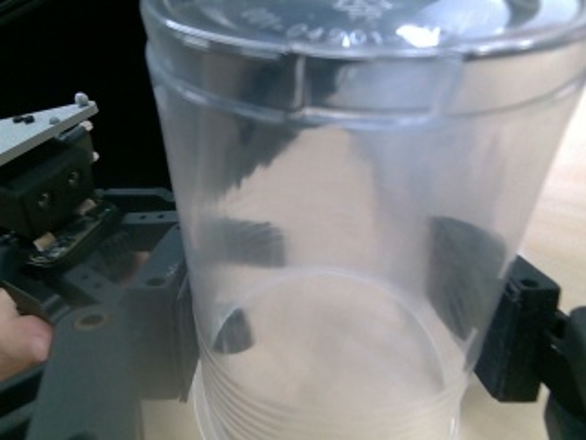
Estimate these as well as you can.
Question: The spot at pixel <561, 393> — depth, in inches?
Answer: 2.8 in

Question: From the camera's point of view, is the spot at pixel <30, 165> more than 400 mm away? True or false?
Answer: false

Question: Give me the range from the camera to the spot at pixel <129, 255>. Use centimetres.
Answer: 21.4 cm

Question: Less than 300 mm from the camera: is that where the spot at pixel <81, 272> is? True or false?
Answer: true

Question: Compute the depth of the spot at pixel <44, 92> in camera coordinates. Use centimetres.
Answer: 104.5 cm

